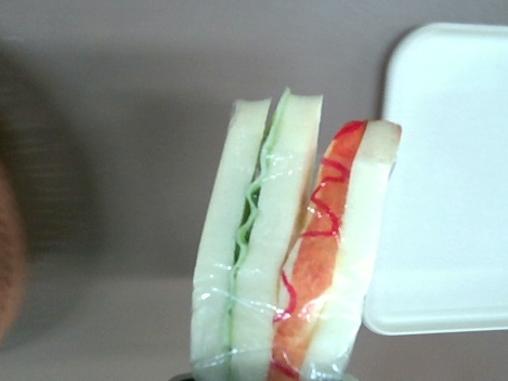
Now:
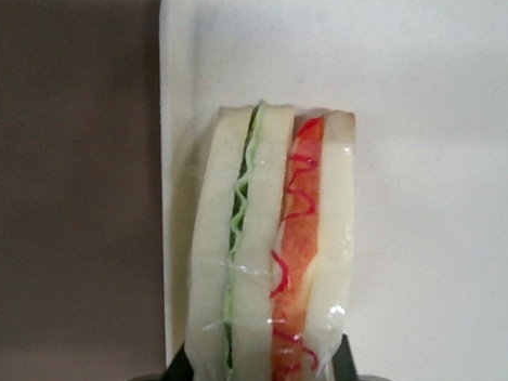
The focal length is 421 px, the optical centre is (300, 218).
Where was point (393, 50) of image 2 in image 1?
[488, 72]
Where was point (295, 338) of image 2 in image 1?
moved
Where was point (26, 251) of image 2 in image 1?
hidden
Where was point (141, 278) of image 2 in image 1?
hidden
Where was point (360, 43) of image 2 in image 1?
[471, 71]
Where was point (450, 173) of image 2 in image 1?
out of view
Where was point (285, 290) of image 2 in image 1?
moved
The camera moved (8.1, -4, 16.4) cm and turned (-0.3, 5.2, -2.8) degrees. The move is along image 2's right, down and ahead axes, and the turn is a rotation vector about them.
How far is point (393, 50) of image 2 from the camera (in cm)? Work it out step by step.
In image 1: (488, 72)
Lens distortion: small
Corrected for the turn = (488, 72) rotated by (0.3, -5.2, 2.8) degrees = (451, 83)
Shift in x = 451 - 393 = 58 px
Pixels from centre = 451 - 300 = 151 px
Depth = (focal length * move right - pixels from centre * move ahead) / shift = (421 * 8.1 - 151 * 16.4) / 58 = (3410.1 - 2476.4) / 58 = 933.7 / 58 = 16.1 cm
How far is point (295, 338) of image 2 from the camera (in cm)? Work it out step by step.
In image 1: it moved, so can't triangulate
Depth by eye: about 11.7 cm
